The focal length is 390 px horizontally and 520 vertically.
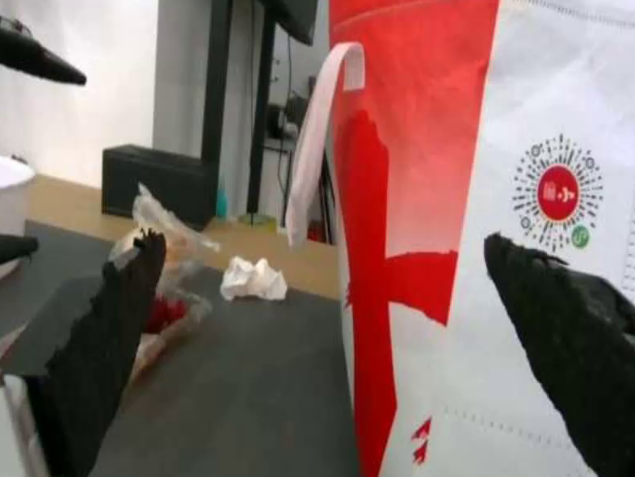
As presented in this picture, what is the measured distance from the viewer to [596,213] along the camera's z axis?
8.39 inches

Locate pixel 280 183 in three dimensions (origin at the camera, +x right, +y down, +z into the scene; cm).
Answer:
(-19.6, -21.5, 209.0)

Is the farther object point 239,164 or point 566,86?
point 239,164

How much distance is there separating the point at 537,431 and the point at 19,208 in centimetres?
54.8

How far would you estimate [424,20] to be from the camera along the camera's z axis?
0.763ft

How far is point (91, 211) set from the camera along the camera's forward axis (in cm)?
75.1

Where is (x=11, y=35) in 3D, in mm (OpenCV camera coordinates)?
(-154, -77, 191)

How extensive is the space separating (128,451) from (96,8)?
82.4 cm

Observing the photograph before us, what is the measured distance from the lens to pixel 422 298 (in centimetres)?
23.4

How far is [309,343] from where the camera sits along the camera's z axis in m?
0.485

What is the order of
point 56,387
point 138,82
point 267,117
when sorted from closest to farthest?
1. point 56,387
2. point 138,82
3. point 267,117

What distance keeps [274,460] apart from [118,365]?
257 mm

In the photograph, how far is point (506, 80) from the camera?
8.42 inches

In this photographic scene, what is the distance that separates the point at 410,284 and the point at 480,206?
51mm

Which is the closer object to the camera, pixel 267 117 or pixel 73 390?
pixel 73 390

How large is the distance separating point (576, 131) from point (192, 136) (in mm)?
985

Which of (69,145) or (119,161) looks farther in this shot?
(69,145)

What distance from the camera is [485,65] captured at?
0.706ft

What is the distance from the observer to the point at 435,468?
23.8 cm

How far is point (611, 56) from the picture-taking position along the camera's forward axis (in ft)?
0.692

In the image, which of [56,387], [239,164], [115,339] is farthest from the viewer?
[239,164]

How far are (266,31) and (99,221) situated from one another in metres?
0.926

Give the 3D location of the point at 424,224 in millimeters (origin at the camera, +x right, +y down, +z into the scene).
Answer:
(62, -6, 234)
